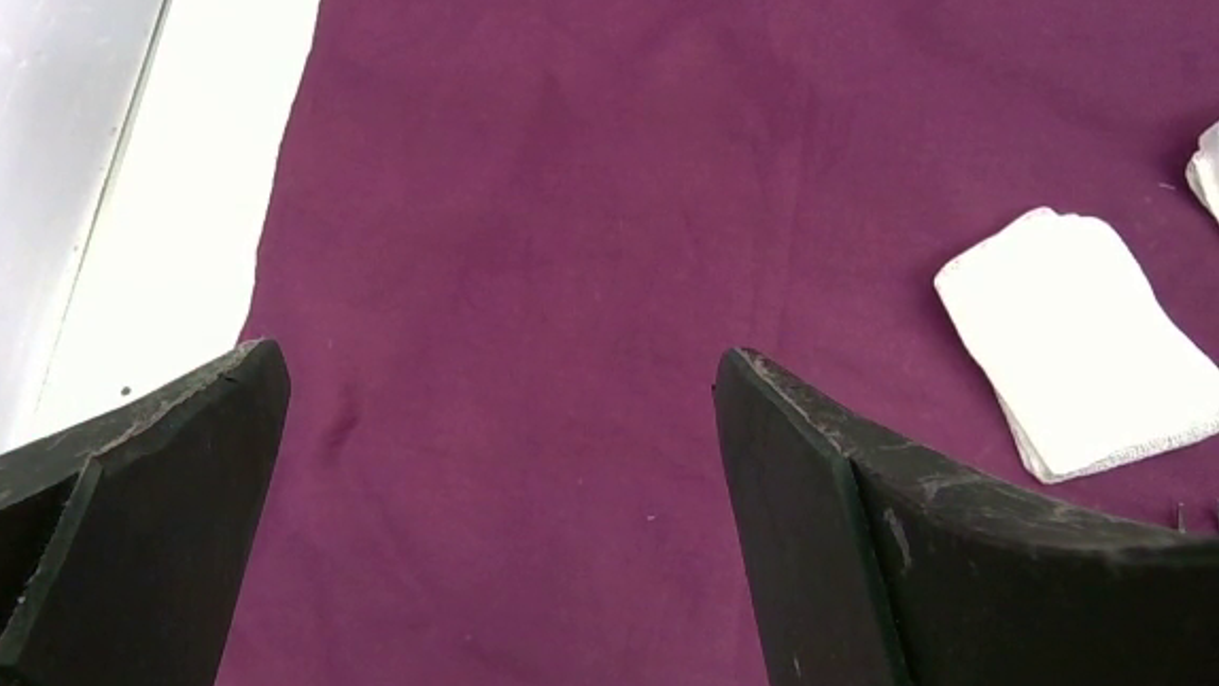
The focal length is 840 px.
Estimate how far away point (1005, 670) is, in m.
0.060
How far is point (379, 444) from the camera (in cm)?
28.9
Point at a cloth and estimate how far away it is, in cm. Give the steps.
Location: (1101, 385)
Edge pixels: (1023, 218), (1142, 458)
Size in pixels = sqrt((1142 - 1023)^2 + (458 - 218)^2) = 268 px
True size ≈ 7.3 cm
Depth = focal length * true size / size in pixels = 840 * 7.3 / 268 = 22.9 cm
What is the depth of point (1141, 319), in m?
0.232
